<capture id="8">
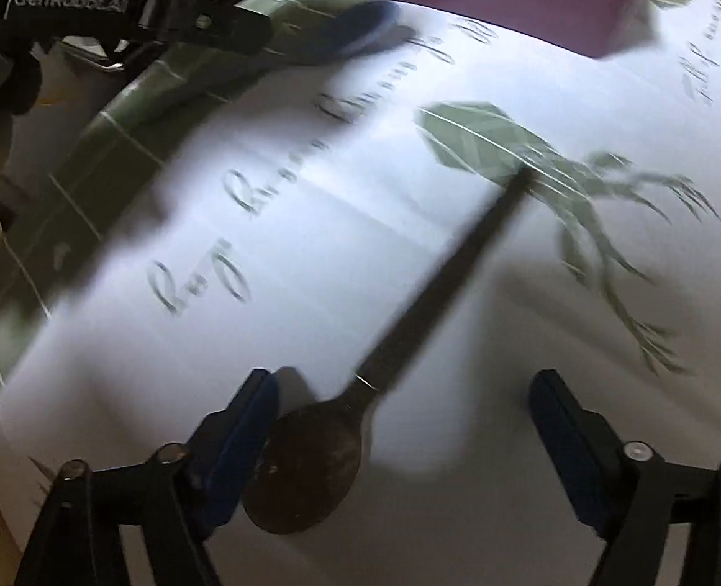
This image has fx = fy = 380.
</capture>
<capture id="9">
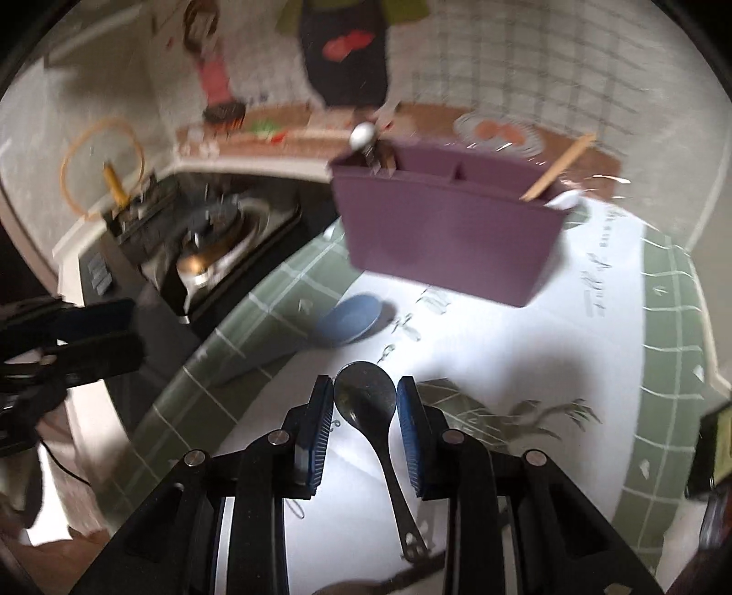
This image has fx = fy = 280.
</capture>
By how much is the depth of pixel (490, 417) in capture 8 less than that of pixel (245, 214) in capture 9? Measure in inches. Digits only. 9.6
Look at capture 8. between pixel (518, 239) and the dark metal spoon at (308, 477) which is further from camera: pixel (518, 239)
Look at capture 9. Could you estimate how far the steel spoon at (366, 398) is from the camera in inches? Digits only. 4.8
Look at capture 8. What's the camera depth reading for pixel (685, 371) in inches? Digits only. 4.3
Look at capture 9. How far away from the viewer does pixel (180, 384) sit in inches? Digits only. 8.1
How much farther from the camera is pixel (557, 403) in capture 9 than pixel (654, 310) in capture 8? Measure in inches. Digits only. 2.0
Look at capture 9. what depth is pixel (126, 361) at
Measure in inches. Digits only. 3.5
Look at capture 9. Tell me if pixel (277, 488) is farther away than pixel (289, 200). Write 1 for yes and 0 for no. 0
